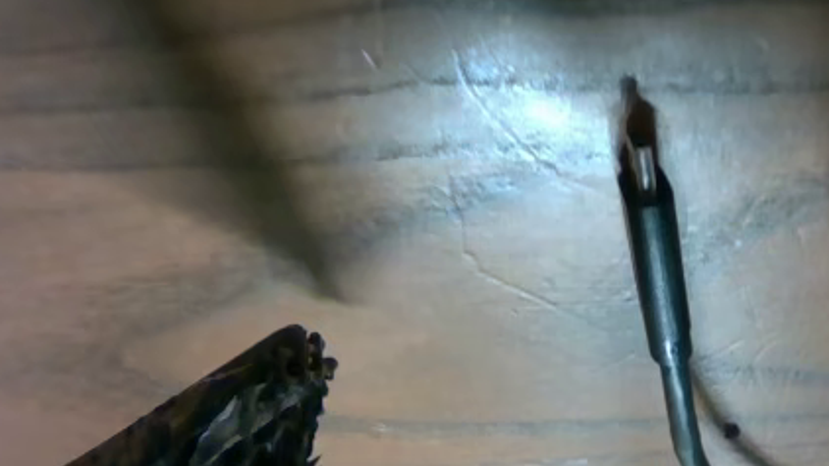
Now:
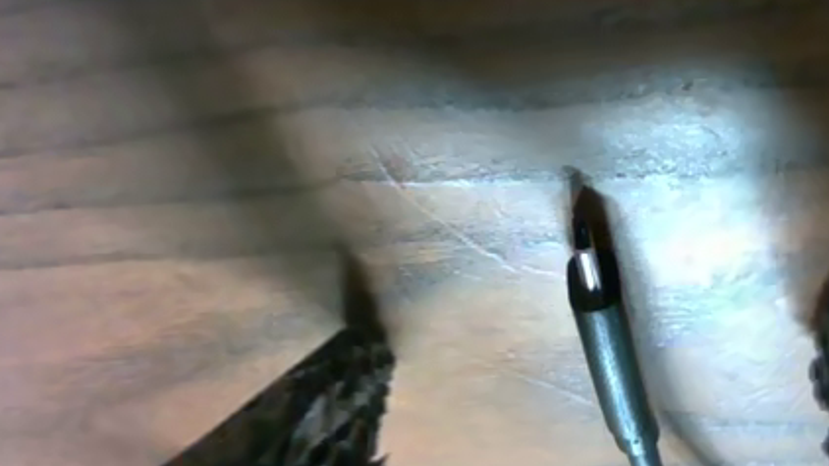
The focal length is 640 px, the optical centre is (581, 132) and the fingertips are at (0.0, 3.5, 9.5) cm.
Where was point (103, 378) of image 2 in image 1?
[143, 305]
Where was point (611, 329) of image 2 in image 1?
[660, 229]
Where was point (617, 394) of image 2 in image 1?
[662, 293]
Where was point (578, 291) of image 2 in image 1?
[632, 191]
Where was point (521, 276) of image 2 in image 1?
[569, 194]
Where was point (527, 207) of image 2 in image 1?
[585, 118]
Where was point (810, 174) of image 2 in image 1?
out of view
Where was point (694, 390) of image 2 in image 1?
[712, 329]
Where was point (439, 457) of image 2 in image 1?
[458, 403]
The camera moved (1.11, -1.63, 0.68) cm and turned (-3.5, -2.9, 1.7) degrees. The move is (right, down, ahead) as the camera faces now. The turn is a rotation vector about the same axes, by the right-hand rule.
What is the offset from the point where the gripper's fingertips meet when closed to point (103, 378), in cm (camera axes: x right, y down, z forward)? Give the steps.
Match in image 1: (143, 305)
Lens distortion: small
With the camera's turn undone = (143, 305) rotated by (3.5, 2.9, -1.7) degrees = (199, 271)
Parallax in y = 271 - 378 = -107 px
Pixels from centre = 271 - 132 = 139 px
Depth = (focal length · move down - pixels from centre · move ahead) / parallax = (640 · (-1.63) - 139 · 0.68) / (-107) = (-1043.2 - 94.52) / (-107) = -1137.72 / (-107) = 10.6 cm
Right of the camera = (x - centre x) · depth / focal length = (103 - 581) · 10.6 / 640 = -7.9 cm
Down from the camera = (y - centre y) · depth / focal length = (378 - 132) · 10.6 / 640 = 4.1 cm
Offset = (right, down, depth) - fingertips = (-7.9, 4.1, 10.6) - (0.0, 3.5, 9.5) = (-7.9, 0.6, 1.1) cm
Is that point where the fingertips would close? no
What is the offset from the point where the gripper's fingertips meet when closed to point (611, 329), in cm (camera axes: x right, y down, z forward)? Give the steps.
Match in image 1: (660, 229)
Lens distortion: small
With the camera's turn undone = (660, 229) rotated by (3.5, 2.9, -1.7) degrees = (695, 187)
Parallax in y = 187 - 329 = -142 px
Pixels from centre = 187 - 132 = 55 px
Depth = (focal length · move down - pixels from centre · move ahead) / parallax = (640 · (-1.63) - 55 · 0.68) / (-142) = (-1043.2 - 37.4) / (-142) = -1080.6 / (-142) = 7.6 cm
Right of the camera = (x - centre x) · depth / focal length = (611 - 581) · 7.6 / 640 = 0.4 cm
Down from the camera = (y - centre y) · depth / focal length = (329 - 132) · 7.6 / 640 = 2.3 cm
Offset = (right, down, depth) - fingertips = (0.4, 2.3, 7.6) - (0.0, 3.5, 9.5) = (0.4, -1.2, -1.9) cm
Is that point where the fingertips would close? no
